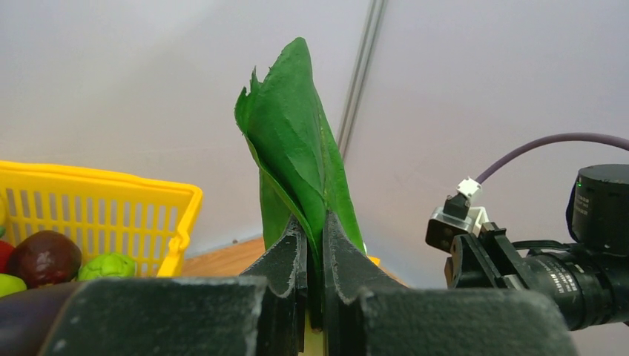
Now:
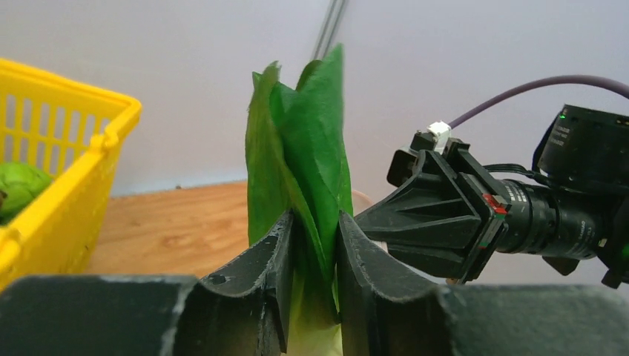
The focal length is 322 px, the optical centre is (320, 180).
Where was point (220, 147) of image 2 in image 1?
hidden
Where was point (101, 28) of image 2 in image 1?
[162, 121]
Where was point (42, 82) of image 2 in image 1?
[124, 185]
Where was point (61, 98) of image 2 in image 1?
[138, 195]
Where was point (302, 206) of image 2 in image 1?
moved
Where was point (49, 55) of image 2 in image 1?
[124, 152]
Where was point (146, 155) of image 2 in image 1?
[205, 218]
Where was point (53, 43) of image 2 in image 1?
[127, 142]
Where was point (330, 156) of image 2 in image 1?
moved
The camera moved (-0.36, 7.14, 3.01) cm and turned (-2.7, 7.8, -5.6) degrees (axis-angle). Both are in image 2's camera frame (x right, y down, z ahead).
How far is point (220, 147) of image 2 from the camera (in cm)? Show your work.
Same point in image 1: hidden, so can't triangulate
Depth by eye ≈ 76.5 cm
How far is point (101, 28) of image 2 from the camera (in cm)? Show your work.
Same point in image 1: (162, 121)
Lens distortion: small
Corrected for the turn = (162, 121) rotated by (2.7, -7.8, 5.6) degrees = (109, 81)
Disparity in y = 81 − 28 = 53 px
Pixels from centre = 81 − 180 = -99 px
Depth = (focal length × move down − pixels from centre × move ahead) / disparity = (322 × 7.14 − (-99) × 3.01) / 53 = (2299.08 − (-297.99)) / 53 = 2597.07 / 53 = 49.0 cm
